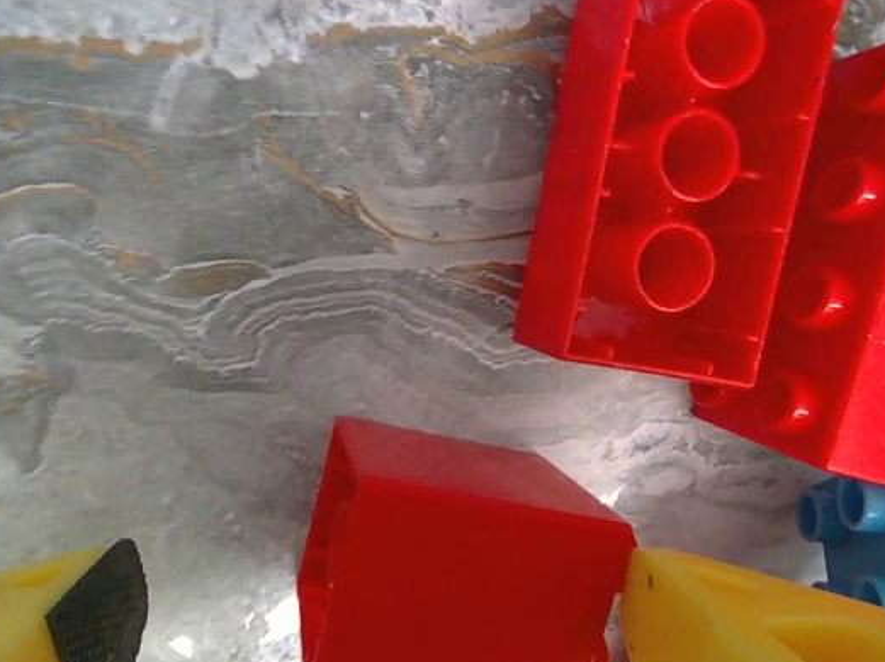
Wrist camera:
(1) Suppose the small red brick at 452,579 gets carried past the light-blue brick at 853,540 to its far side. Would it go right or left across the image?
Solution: right
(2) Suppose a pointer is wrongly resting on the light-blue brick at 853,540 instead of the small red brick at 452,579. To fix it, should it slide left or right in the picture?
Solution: left
